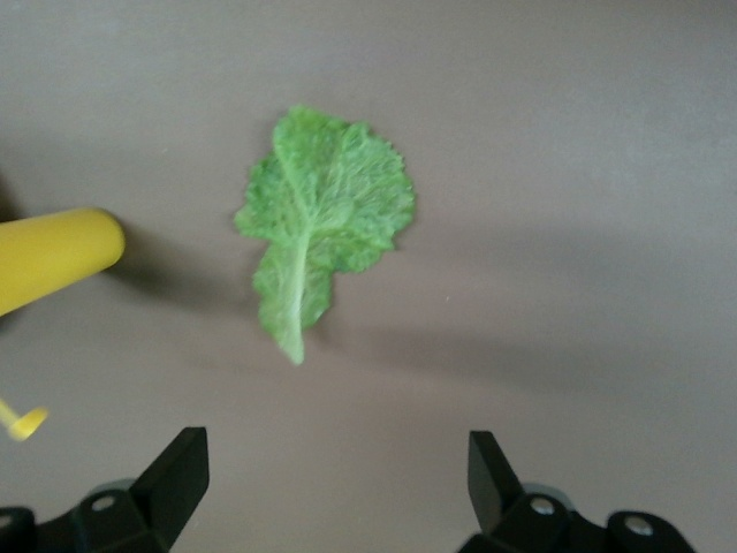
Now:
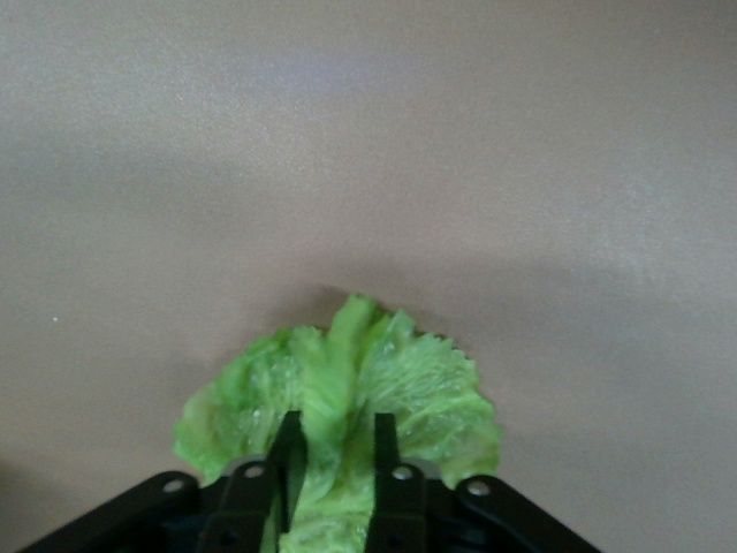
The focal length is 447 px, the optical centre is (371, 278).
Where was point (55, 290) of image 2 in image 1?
[163, 135]
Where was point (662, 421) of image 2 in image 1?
[486, 182]
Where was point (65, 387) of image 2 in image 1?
[173, 187]
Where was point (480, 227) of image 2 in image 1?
[376, 81]
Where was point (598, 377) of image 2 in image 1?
[448, 159]
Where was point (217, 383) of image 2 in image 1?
[249, 174]
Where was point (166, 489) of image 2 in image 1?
on the gripper
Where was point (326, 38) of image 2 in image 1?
out of view
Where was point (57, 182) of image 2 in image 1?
[158, 76]
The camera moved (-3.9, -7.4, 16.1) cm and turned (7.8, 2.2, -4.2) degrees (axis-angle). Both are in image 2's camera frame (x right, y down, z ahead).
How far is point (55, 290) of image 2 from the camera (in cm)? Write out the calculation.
Match in image 1: (163, 135)
Lens distortion: small
Without the rotation = (163, 135) rotated by (-7.8, -2.2, 4.2) degrees = (158, 183)
Parallax in y = 183 − 290 = -107 px
Pixels from centre = 183 − 278 = -95 px
Depth = (focal length × move down − pixels from centre × move ahead) / parallax = (447 × (-7.4) − (-95) × 16.1) / (-107) = (-3307.8 − (-1529.5)) / (-107) = -1778.3 / (-107) = 16.6 cm
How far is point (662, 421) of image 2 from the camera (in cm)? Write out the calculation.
Match in image 1: (486, 182)
Lens distortion: small
Without the rotation = (486, 182) rotated by (-7.8, -2.2, 4.2) degrees = (470, 253)
Parallax in x = 470 − 662 = -192 px
Pixels from centre = 470 − 371 = 99 px
Depth = (focal length × move right − pixels from centre × move ahead) / parallax = (447 × (-3.9) − 99 × 16.1) / (-192) = (-1743.3 − 1593.9) / (-192) = -3337.2 / (-192) = 17.4 cm
